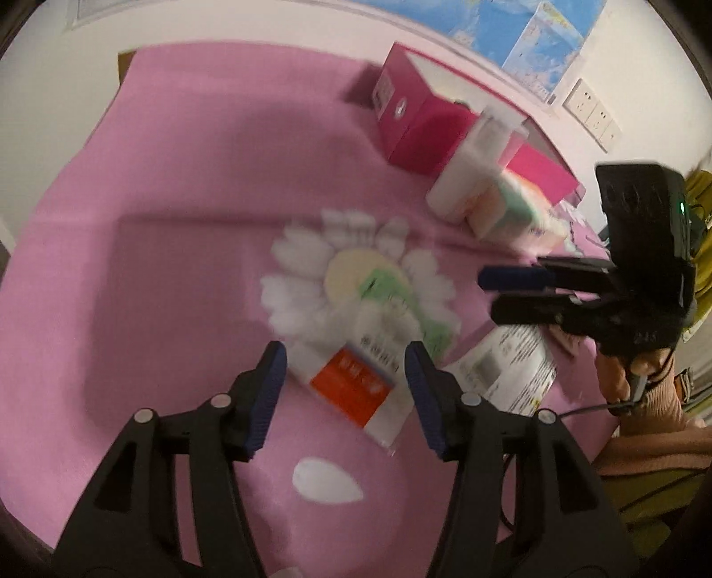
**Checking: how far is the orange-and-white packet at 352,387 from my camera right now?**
13.6 centimetres.

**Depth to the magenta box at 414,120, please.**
21.6 centimetres.

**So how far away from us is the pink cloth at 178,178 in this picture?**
17.1 centimetres.

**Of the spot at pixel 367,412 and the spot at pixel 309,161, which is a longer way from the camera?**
The spot at pixel 309,161.

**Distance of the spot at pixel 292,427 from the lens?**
11.8 centimetres.

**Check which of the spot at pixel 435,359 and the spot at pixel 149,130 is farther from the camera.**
The spot at pixel 149,130.

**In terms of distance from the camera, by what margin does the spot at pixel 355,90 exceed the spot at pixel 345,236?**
14.0 centimetres.

